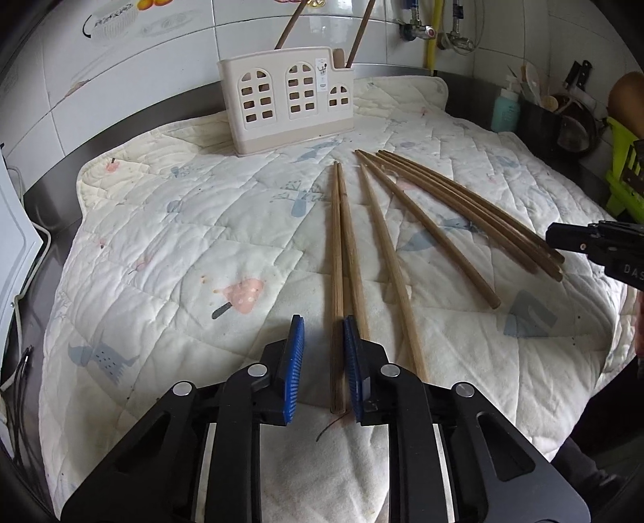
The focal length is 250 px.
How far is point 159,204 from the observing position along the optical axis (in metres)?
0.237

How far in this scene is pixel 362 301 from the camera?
137 millimetres

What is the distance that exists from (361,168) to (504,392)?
9.34 inches

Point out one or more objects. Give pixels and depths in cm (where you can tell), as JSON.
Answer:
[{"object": "quilted mat", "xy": [181, 241], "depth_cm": 18.6}, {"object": "cream utensil holder", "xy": [288, 98], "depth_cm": 27.6}, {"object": "green rack", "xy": [625, 177]}]

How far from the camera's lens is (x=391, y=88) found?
39.6 cm

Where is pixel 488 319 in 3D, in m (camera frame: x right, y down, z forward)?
(0.098, 0.035, 0.122)

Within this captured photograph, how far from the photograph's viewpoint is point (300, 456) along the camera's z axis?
0.082 meters

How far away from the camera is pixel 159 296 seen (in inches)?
5.73

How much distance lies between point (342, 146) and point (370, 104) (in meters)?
0.192

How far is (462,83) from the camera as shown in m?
0.454

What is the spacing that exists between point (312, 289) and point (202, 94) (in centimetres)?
36.5

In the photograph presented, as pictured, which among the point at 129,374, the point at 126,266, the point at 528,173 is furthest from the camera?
the point at 528,173

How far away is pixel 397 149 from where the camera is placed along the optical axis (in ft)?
0.965

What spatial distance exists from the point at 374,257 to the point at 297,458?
0.127 m

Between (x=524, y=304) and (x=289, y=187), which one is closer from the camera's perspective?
(x=524, y=304)

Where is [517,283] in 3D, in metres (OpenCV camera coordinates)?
(0.136, 0.017, 0.136)

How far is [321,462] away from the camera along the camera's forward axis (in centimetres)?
8.0

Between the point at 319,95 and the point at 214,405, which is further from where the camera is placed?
the point at 319,95
